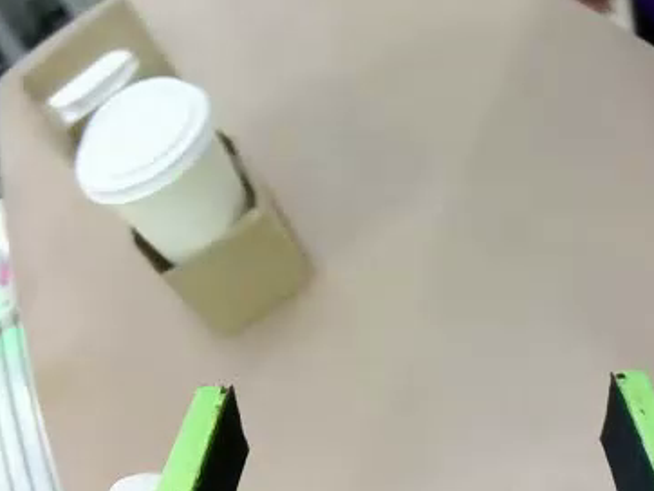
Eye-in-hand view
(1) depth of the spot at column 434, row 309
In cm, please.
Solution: About 43.8 cm
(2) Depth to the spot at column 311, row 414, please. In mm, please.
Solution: About 427 mm
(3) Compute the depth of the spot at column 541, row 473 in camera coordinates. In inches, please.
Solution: About 13.8 in
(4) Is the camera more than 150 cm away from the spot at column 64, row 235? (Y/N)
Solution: N
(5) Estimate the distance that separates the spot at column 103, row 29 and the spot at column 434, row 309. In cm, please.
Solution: About 28.7 cm
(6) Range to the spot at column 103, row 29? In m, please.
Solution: About 0.397 m
